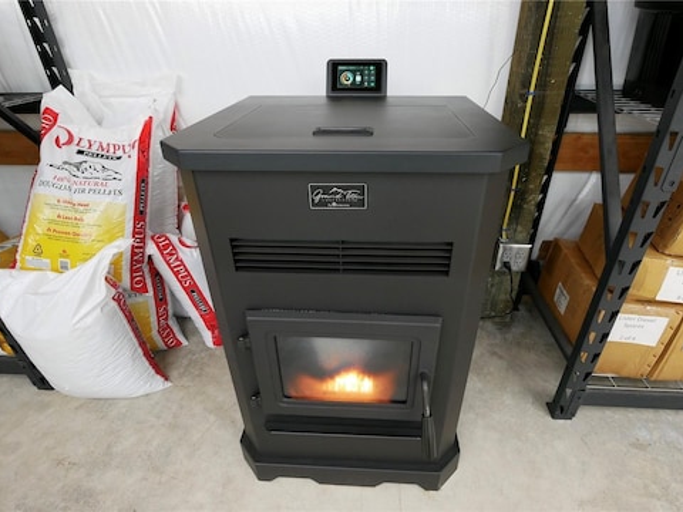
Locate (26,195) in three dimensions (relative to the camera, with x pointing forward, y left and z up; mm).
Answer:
(1470, 1120, 216)

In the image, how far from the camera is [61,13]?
113 cm

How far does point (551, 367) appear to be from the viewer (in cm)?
122

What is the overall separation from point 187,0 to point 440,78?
72 centimetres

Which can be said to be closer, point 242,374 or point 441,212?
point 441,212

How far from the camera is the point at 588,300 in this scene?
1.08 m

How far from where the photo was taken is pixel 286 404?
842mm

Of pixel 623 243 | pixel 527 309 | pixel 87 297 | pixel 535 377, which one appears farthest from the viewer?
pixel 527 309

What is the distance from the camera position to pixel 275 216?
2.05 feet

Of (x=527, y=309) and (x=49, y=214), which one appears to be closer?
(x=49, y=214)

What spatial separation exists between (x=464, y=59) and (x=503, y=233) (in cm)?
52

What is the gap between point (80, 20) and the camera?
1.14m

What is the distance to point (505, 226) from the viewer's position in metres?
1.23

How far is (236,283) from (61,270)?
700 mm

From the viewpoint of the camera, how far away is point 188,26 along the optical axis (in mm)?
1119

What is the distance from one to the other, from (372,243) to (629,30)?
39.7 inches

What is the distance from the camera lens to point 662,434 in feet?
3.29

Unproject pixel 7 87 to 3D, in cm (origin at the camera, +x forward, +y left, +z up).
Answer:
(125, 101, 51)

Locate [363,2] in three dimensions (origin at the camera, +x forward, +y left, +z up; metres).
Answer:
(1.06, -0.06, 0.67)

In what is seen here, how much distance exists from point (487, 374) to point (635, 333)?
40cm

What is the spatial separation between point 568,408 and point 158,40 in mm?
1493

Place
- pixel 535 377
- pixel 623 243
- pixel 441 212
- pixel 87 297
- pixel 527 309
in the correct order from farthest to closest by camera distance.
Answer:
pixel 527 309 → pixel 535 377 → pixel 87 297 → pixel 623 243 → pixel 441 212

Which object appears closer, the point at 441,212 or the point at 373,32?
the point at 441,212
